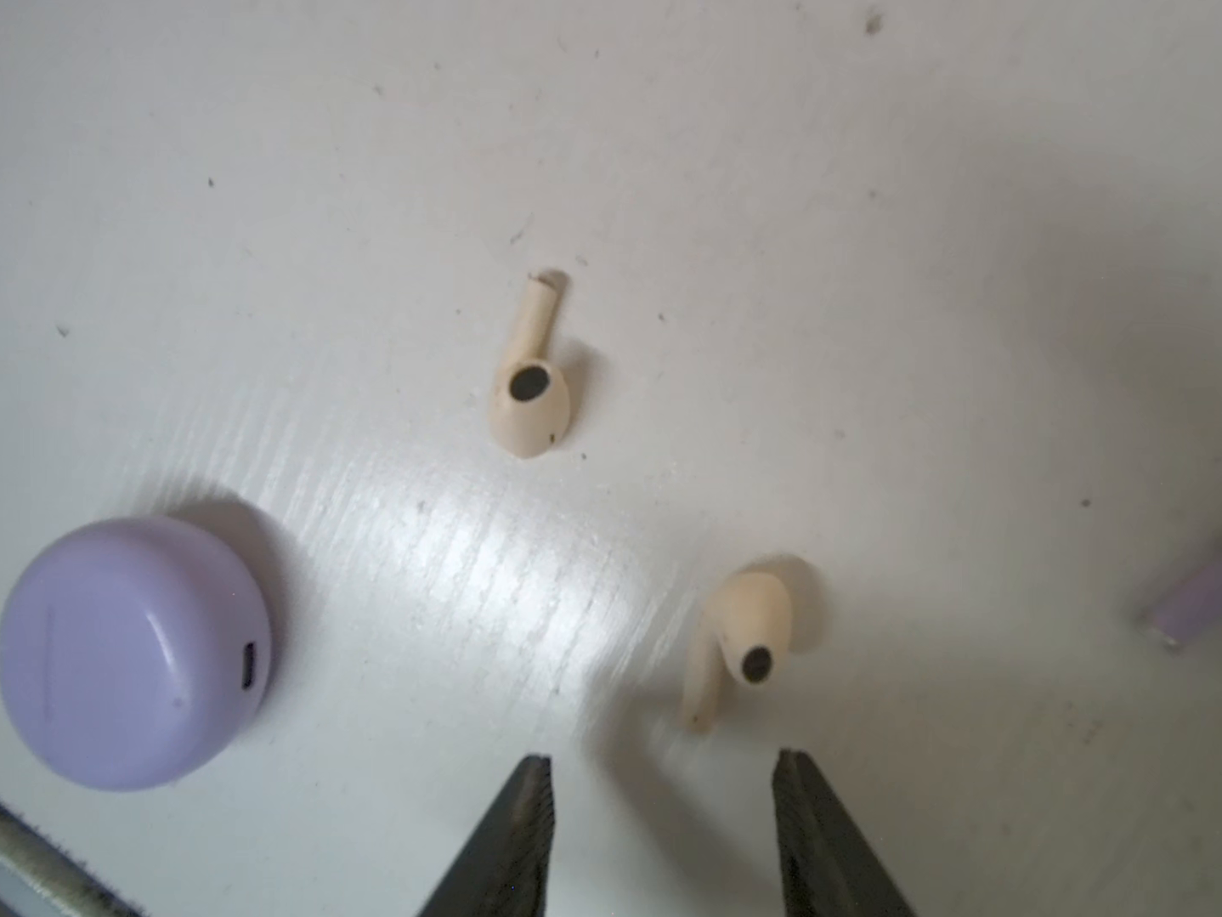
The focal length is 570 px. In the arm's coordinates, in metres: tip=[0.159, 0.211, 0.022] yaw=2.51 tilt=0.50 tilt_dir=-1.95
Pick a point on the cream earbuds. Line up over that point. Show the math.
Cream earbuds: at (742, 638)
Where the gripper would land: (669, 743)
Gap right in the picture ≈ 0.014 m
Gap up in the picture ≈ 0.021 m
Picture right, in the arm's axes = (cos(yaw), sin(yaw)) = (cos(2.51), sin(2.51)) = (-0.807, 0.590)
Picture up, in the arm's axes = (-sin(yaw), cos(yaw)) = (-0.590, -0.807)
Move = gap right × picture right + gap up × picture up = 0.014 × (-0.807, 0.590) + 0.021 × (-0.590, -0.807) = (-0.024, -0.009) m
Goal = tip + move = (0.159, 0.211) + (-0.024, -0.009) = (0.135, 0.202) m
Length of the move = √((-0.024)² + (-0.009)²) = 0.026 m
Lined up before moving (within 0.02 m)? 0.026 ≥ 0.02, so no
